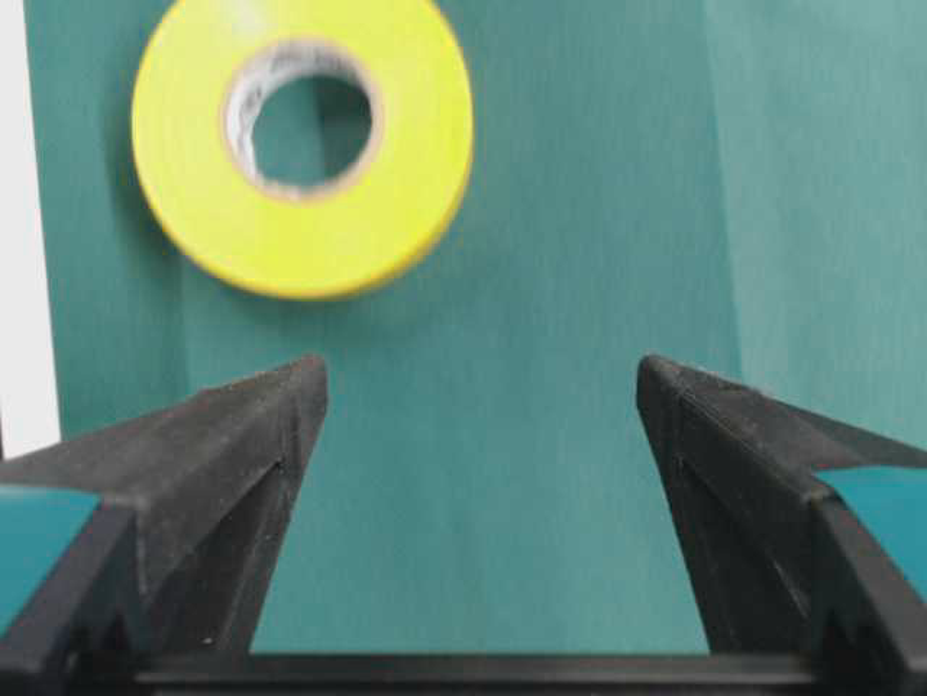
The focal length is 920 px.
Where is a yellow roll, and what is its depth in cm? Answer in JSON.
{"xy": [336, 238], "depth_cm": 19.7}
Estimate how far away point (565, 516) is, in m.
0.212
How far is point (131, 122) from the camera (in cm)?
21.7
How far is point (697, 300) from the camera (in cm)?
21.3
